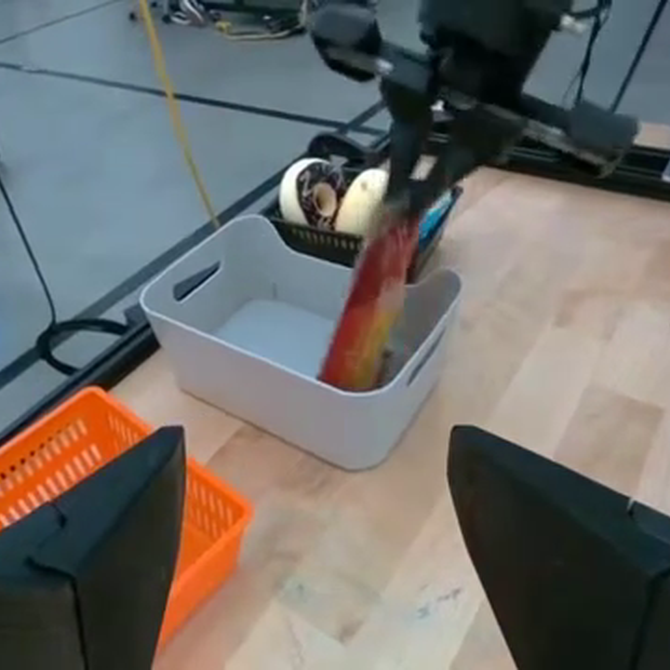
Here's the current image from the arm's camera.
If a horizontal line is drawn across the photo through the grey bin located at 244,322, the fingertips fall below it.
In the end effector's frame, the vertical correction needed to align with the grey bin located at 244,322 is 10.5 centimeters down.
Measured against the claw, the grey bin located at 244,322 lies left.
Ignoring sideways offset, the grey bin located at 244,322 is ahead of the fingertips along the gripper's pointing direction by 39.0 centimeters.
